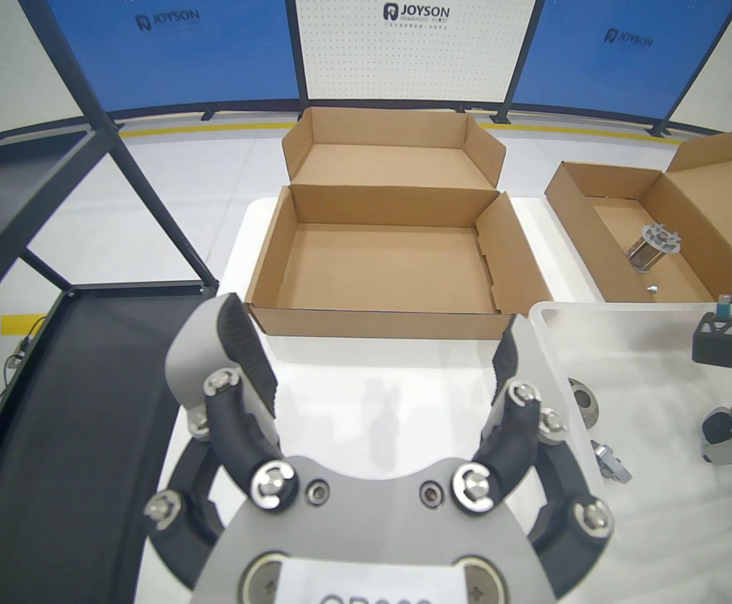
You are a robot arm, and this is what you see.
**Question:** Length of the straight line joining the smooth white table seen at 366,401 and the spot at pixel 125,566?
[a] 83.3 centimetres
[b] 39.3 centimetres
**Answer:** [b]

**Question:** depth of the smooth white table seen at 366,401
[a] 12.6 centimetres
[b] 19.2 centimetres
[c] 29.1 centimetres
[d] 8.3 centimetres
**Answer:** [c]

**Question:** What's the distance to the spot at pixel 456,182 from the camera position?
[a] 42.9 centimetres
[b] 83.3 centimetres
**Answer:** [a]

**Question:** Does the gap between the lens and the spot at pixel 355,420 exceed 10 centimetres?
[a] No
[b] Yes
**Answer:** [b]

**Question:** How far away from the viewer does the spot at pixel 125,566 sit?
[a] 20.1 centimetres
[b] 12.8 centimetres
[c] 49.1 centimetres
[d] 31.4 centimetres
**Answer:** [d]

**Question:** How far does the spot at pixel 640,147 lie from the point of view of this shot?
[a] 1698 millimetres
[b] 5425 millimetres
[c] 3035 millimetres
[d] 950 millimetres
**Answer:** [a]

